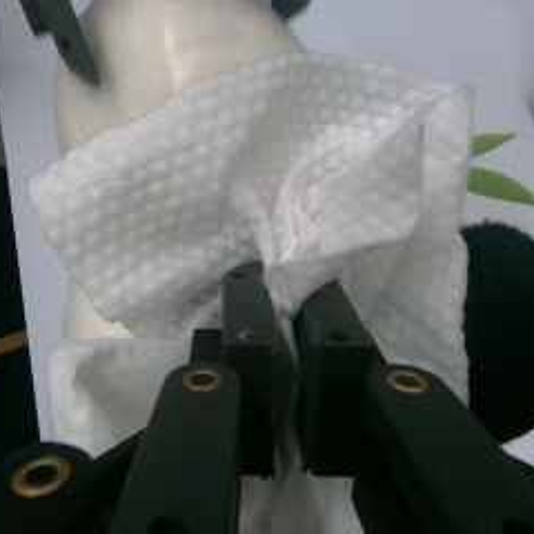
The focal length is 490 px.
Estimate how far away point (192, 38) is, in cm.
13.8
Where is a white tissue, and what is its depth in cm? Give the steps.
Location: (294, 167)
Endpoints: (70, 272), (460, 215)
Size in the image = sqrt((460 - 70)^2 + (272 - 215)^2) = 394 px
Real size ≈ 8.5 cm
Distance from the camera = focal length * real size / size in the image = 490 * 8.5 / 394 = 10.6 cm
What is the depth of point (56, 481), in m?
0.054
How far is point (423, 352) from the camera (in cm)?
10.1
